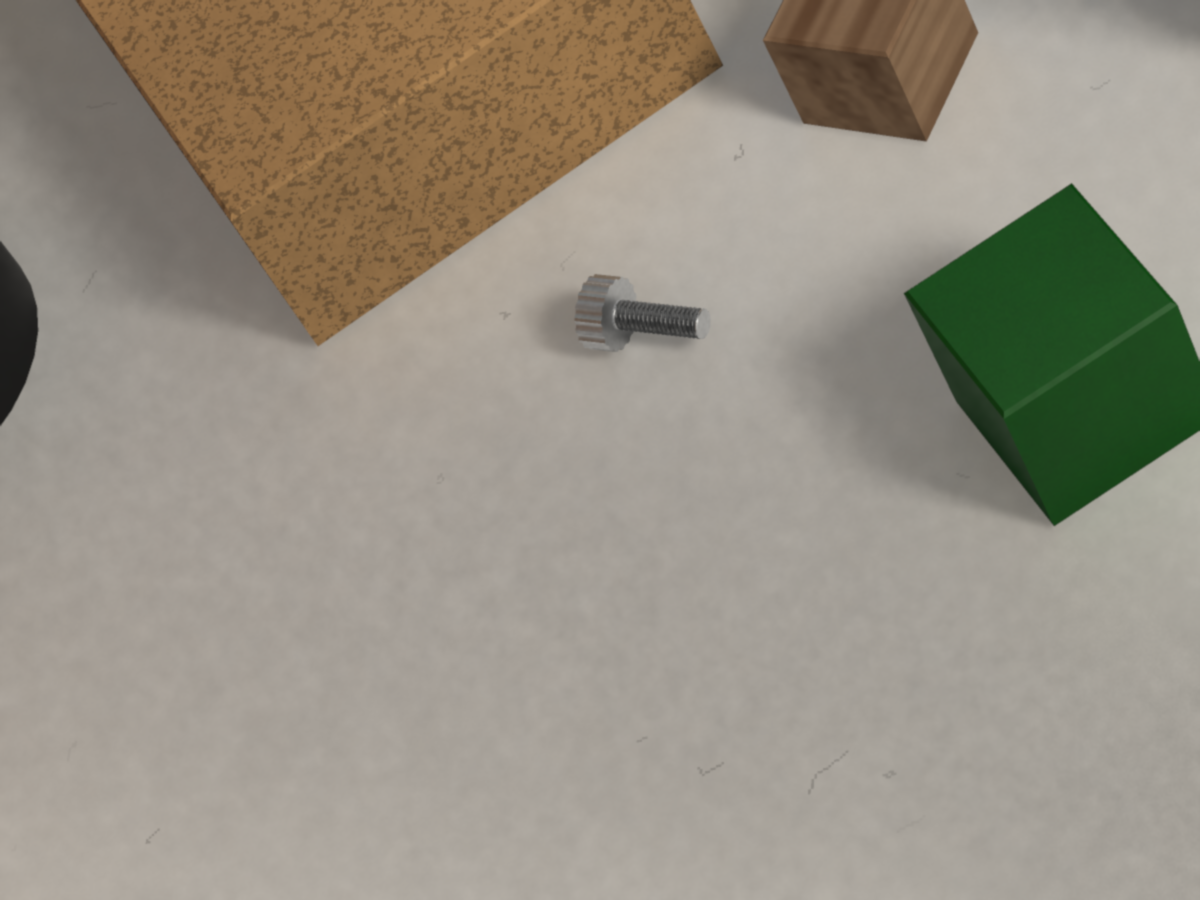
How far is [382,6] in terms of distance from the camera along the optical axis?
29.73 inches

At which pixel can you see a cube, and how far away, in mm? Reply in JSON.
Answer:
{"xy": [871, 61], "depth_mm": 728}

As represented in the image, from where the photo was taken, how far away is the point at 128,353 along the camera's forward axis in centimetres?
78.8

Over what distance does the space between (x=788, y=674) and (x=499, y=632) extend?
5.9 centimetres

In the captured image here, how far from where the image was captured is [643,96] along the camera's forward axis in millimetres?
769

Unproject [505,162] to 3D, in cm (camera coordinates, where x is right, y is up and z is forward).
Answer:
(-1.9, 5.6, 76.2)

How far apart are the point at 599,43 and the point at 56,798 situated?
0.18m

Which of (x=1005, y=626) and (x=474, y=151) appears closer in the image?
(x=1005, y=626)

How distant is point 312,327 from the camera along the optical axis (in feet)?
2.51

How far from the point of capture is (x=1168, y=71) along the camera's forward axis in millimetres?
734

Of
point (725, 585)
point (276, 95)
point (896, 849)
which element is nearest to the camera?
point (896, 849)

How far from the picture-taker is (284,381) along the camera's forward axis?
76.8 cm

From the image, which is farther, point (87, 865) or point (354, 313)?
point (354, 313)

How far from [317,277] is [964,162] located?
0.418 feet

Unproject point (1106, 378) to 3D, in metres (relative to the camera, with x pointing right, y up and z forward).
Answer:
(0.086, 0.012, 0.663)

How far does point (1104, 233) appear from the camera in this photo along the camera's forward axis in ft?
2.21

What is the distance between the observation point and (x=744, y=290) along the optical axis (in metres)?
0.74

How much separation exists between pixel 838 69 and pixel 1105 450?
4.05 inches
